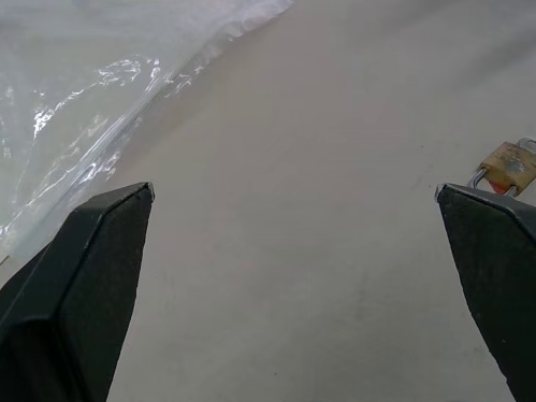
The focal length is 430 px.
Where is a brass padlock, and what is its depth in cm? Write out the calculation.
Location: (512, 167)
Endpoints: (493, 152), (526, 186)
Apparent span = √((526 - 493)² + (186 - 152)²) = 47 px
Physical span ≈ 2.3 cm
Depth = focal length · physical span / apparent span = 430 · 2.3 / 47 = 21.0 cm
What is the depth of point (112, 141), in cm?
25.2
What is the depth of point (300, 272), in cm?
19.8
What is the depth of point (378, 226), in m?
0.207
